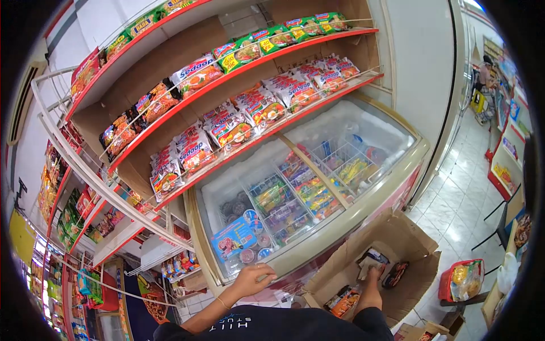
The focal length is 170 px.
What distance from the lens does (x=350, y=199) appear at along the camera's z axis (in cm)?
59.3

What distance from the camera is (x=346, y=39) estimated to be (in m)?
0.628

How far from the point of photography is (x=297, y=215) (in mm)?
803

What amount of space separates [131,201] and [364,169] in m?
1.337

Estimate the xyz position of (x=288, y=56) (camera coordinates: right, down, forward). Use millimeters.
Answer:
(85, -575, 707)

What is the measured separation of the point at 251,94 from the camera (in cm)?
69.3

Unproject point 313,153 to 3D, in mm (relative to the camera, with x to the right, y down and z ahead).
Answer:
(243, -117, 963)

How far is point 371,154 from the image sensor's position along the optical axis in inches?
31.00

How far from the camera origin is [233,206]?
98.8 cm

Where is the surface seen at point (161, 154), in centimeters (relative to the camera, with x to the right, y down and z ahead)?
(-50.0, -8.9, 67.8)

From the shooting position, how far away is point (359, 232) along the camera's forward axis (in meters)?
0.498

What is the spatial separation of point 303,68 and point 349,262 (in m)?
0.983

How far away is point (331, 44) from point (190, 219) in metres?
1.142

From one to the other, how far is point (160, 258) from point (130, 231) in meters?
0.296

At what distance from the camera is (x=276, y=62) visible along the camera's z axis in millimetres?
705

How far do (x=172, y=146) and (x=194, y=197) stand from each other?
0.884 ft

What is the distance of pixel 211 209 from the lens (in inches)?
33.19

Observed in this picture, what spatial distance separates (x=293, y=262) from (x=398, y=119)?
82.5 centimetres
